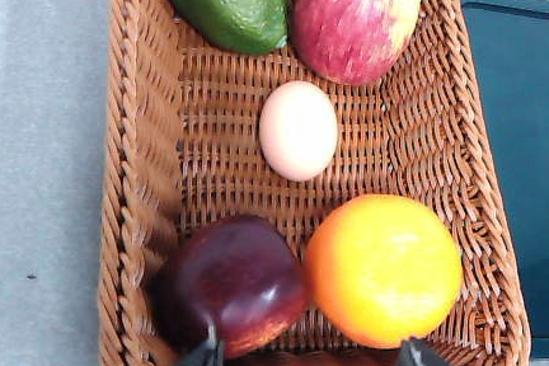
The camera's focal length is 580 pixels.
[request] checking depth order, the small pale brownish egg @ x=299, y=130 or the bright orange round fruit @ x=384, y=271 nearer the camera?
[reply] the bright orange round fruit
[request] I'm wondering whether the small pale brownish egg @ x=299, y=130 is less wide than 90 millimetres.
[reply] yes
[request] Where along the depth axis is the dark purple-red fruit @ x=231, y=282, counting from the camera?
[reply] about 243 millimetres
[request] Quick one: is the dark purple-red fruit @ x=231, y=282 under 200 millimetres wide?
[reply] yes
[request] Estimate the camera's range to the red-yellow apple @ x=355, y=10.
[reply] about 306 millimetres
